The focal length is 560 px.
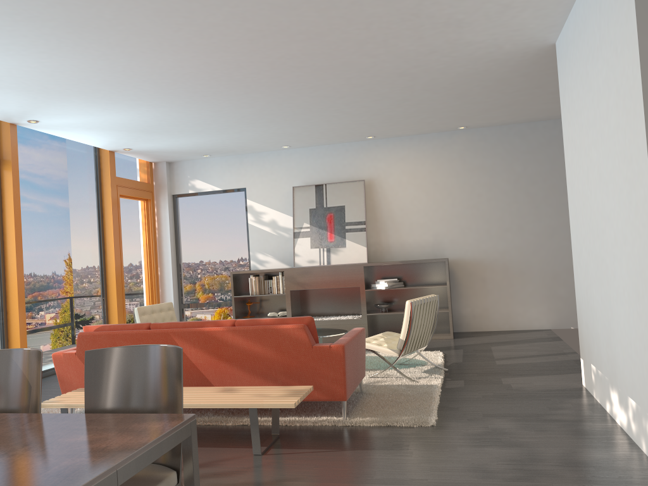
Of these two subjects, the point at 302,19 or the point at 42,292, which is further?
the point at 42,292

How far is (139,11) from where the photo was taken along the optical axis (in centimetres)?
400

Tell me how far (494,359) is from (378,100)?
3.34 metres

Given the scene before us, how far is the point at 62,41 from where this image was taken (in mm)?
4444

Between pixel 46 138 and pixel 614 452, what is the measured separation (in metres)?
7.39

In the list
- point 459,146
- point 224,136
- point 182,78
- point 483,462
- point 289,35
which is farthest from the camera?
point 459,146

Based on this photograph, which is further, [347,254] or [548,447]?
[347,254]

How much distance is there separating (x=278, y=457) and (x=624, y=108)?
3068 mm

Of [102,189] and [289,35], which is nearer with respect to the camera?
[289,35]

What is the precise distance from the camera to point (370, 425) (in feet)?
14.1

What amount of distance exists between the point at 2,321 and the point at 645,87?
22.4ft

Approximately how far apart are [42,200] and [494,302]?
6.62 m

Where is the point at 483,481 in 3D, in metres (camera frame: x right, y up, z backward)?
(0.89, -1.36, -3.14)

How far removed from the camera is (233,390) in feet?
13.9

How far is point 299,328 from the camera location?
4307 millimetres

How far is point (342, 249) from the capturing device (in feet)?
29.1

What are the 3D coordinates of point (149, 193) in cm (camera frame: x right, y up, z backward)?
(-301, 76, -965)

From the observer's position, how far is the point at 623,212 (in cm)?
347

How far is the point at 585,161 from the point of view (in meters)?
4.37

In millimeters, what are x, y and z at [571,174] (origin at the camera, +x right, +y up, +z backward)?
(2177, 562, -4943)

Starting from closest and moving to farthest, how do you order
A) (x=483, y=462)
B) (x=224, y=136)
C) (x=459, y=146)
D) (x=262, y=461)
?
(x=483, y=462)
(x=262, y=461)
(x=224, y=136)
(x=459, y=146)

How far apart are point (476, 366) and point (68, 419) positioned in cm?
477

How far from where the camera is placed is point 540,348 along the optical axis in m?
6.92
